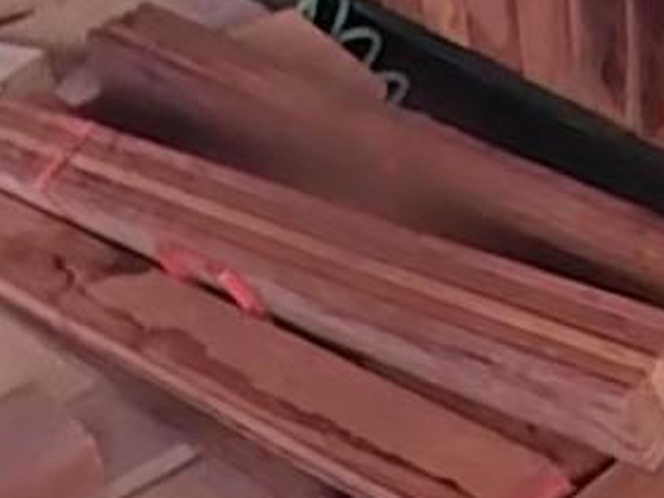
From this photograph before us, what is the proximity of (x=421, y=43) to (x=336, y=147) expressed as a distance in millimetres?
259

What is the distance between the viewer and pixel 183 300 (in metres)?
0.81

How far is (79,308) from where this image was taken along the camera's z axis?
0.82 metres

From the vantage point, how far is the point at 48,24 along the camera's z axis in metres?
1.24

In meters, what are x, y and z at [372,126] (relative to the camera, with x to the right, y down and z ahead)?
(0.027, -0.080, 0.894)

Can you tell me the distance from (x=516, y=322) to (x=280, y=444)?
146 mm

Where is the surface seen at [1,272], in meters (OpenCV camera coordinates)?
(-0.202, 0.016, 0.859)

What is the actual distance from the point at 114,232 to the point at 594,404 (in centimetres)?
36.1

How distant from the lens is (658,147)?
0.92 metres

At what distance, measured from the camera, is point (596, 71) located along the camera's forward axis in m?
0.93

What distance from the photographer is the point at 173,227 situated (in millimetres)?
793

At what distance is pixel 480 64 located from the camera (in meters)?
1.06

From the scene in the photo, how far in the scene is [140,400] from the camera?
79.3cm

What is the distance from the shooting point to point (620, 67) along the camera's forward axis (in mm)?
901

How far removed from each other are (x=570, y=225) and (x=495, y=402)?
0.12m

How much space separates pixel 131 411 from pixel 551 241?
263 millimetres

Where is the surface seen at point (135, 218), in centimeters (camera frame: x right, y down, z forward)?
(-11.6, -1.7, 82.9)

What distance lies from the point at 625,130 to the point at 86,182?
0.37 metres
